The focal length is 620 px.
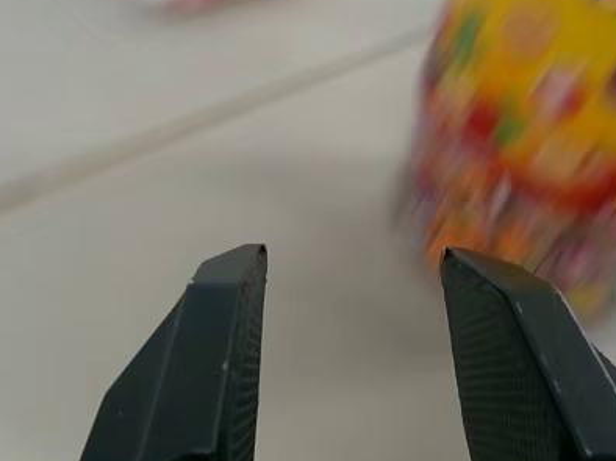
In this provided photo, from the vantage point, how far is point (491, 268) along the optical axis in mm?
87

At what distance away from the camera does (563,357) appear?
2.60 inches

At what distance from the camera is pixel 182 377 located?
0.07m

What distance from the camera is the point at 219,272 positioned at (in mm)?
83

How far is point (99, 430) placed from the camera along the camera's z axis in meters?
0.06

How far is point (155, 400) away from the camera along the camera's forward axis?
6.4 cm

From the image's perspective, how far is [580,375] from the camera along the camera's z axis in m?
0.06
